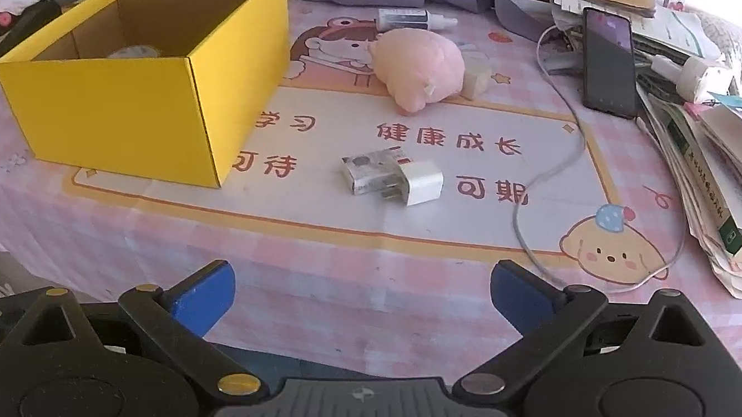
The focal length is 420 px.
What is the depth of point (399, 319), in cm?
27.9
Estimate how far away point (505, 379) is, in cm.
5.6
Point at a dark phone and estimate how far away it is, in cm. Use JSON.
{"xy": [610, 72], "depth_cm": 44.0}
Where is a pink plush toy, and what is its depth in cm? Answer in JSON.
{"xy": [418, 65], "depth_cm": 36.8}
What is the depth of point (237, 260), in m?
0.276
